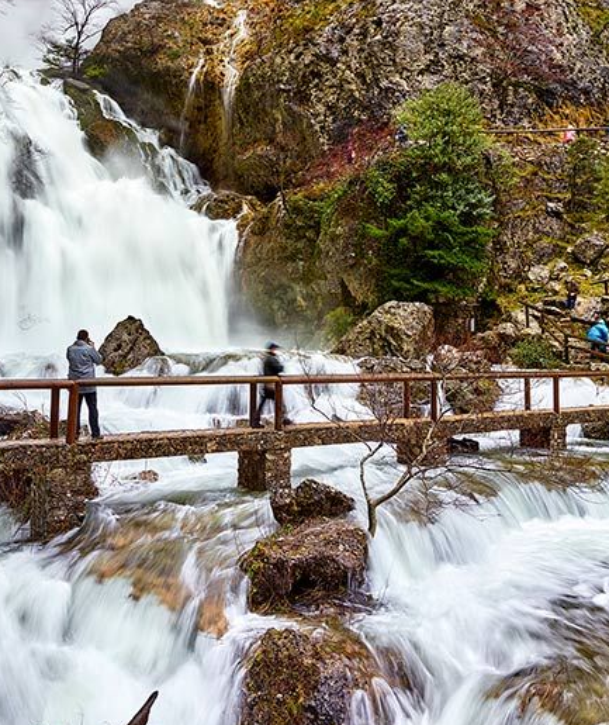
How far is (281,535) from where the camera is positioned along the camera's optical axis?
7482 millimetres

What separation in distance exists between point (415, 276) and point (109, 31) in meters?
21.9

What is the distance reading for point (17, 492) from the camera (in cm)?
942

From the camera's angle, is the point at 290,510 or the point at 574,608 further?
the point at 290,510

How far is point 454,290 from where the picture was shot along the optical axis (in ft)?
57.2

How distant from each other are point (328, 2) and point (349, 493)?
2325cm

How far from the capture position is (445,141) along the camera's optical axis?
1795 centimetres

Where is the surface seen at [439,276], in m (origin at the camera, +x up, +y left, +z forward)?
(2.34, -3.56, 17.79)

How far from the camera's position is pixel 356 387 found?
49.0ft

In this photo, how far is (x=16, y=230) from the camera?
21.8 metres

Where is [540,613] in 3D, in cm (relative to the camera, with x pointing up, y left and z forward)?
(-227, -224, 692)

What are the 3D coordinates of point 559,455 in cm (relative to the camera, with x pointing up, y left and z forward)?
(-142, -418, 1155)

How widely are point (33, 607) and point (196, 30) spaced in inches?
1111

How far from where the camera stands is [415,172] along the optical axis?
18.2m

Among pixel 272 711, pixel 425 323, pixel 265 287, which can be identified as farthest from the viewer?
pixel 265 287

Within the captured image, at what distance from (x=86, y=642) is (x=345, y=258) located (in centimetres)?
1427

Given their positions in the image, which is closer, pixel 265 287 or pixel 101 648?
pixel 101 648

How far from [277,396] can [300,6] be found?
2388 centimetres

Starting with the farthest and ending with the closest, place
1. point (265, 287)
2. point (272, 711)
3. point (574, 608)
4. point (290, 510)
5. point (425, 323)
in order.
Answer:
point (265, 287) → point (425, 323) → point (290, 510) → point (574, 608) → point (272, 711)

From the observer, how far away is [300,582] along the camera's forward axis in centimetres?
705

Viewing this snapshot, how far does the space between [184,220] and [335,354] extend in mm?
10319

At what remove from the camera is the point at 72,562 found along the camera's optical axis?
824 cm

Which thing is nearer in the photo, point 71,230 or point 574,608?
point 574,608
